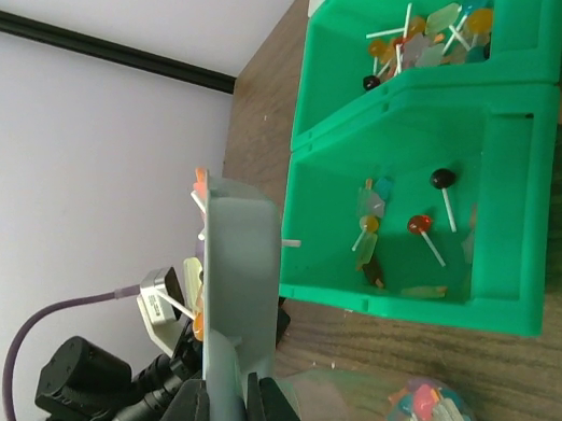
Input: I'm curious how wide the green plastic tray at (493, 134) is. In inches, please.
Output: 4.7 in.
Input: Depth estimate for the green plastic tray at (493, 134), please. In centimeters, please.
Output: 20.6 cm.
